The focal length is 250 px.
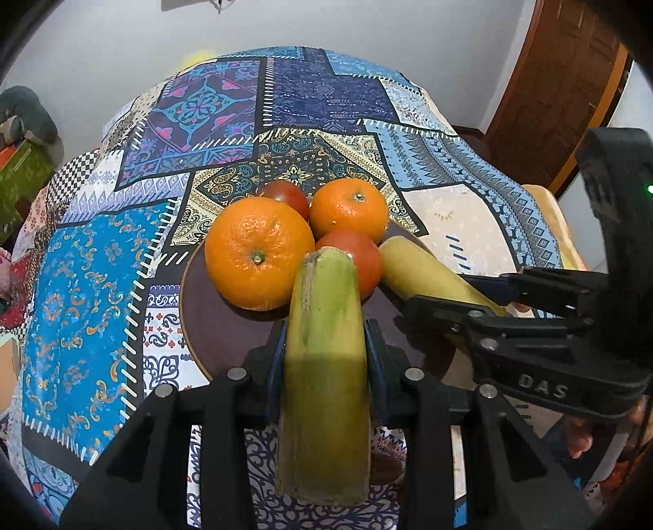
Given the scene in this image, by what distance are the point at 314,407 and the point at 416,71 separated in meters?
1.727

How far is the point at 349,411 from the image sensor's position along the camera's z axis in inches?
3.00

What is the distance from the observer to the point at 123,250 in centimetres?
18.0

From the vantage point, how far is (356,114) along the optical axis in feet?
1.061

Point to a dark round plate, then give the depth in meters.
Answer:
[212, 322], 0.138 meters

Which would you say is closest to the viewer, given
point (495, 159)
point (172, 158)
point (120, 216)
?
point (120, 216)

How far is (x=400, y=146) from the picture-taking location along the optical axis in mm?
317

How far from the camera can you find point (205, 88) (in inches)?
11.79

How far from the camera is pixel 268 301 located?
0.131 meters

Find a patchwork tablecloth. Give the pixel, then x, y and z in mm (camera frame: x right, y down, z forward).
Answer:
[286, 106], at (-58, -220, 301)

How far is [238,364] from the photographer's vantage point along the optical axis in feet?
0.417

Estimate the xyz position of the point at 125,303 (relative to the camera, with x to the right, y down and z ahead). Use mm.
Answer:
(-154, 31, 143)

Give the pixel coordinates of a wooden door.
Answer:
(563, 82)

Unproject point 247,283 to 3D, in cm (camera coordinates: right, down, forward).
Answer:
(-4.1, 1.1, 12.4)

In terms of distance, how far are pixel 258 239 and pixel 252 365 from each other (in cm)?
6.6

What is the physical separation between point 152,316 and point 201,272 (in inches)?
1.99

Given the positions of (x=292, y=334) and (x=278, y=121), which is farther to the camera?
(x=278, y=121)

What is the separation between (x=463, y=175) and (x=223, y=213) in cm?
30.3

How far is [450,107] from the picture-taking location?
1471 mm
